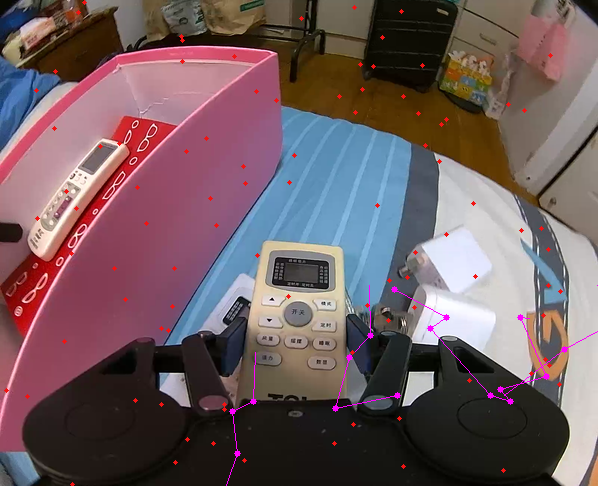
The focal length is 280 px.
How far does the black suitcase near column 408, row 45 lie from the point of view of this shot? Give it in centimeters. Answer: 87.1 cm
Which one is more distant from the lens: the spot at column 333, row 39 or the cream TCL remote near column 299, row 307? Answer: the spot at column 333, row 39
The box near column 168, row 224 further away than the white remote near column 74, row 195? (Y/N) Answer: N
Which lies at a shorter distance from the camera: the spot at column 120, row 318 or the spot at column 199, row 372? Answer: the spot at column 199, row 372
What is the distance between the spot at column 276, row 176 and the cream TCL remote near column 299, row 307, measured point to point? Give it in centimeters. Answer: 15.2 cm
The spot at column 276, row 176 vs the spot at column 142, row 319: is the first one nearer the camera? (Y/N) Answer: N
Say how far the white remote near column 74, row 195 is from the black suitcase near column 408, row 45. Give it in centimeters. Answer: 131.2 cm
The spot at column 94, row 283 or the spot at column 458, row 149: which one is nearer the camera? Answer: the spot at column 94, row 283
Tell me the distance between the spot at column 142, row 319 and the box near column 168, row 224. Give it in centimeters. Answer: 5.7 cm
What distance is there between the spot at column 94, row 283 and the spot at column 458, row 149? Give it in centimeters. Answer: 119.8 cm
